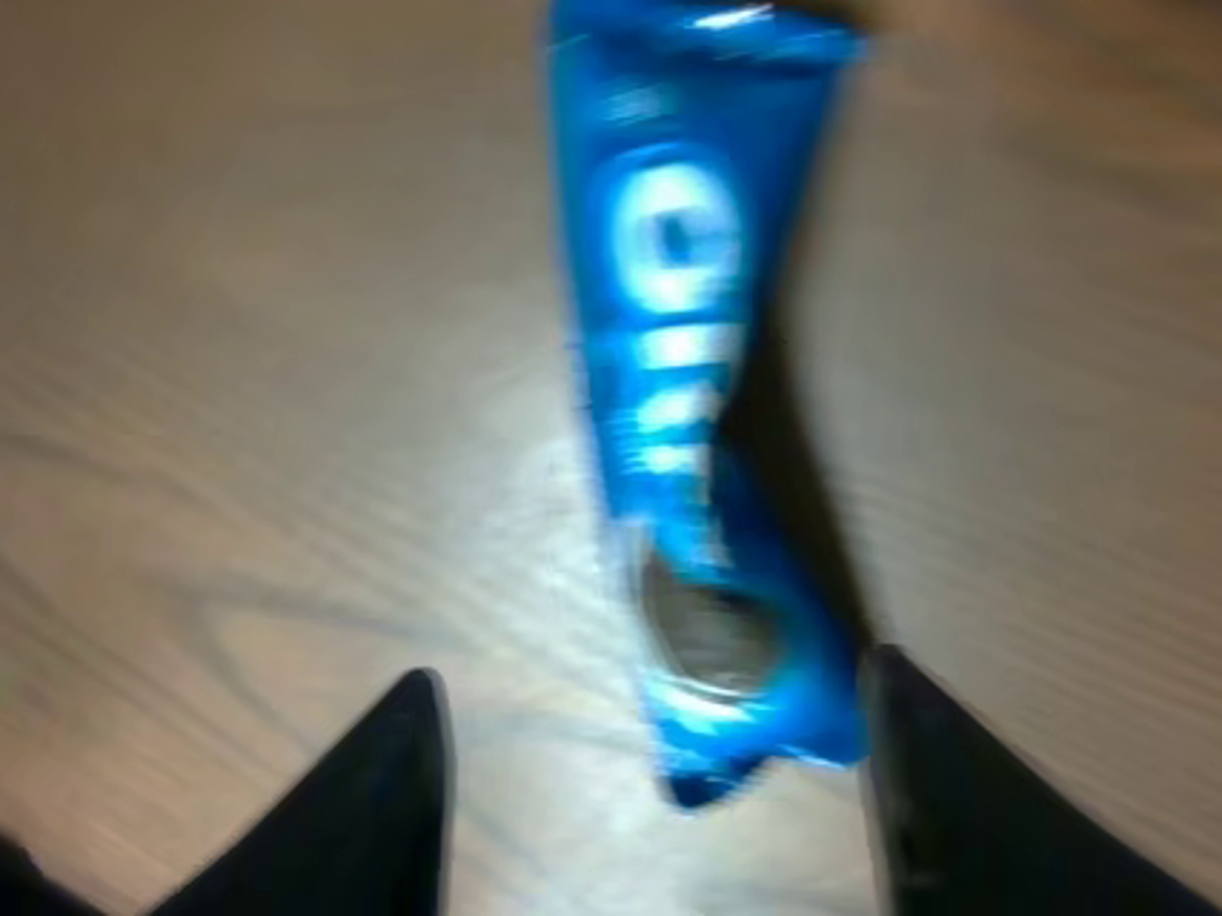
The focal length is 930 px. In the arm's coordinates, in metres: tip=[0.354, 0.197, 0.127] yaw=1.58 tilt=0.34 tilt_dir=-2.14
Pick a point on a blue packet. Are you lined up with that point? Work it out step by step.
Blue packet: at (691, 81)
Going straight down, the gripper lands at: (796, 409)
Error right in the picture ≈ -0.020 m
Error up in the picture ≈ 0.073 m
Picture right, in the arm's axes = (cos(yaw), sin(yaw)) = (cos(1.58), sin(1.58)) = (-0.009, 1.000)
Picture up, in the arm's axes = (-sin(yaw), cos(yaw)) = (-1.000, -0.009)
Move = error right × picture right + error up × picture up = -0.020 × (-0.009, 1.000) + 0.073 × (-1.000, -0.009) = (-0.073, -0.021) m
Goal = tip + move = (0.354, 0.197) + (-0.073, -0.021) = (0.281, 0.176) m
Length of the move = √((-0.073)² + (-0.021)²) = 0.076 m
Lined up (within 0.02 m)? 0.076 ≥ 0.02, so no
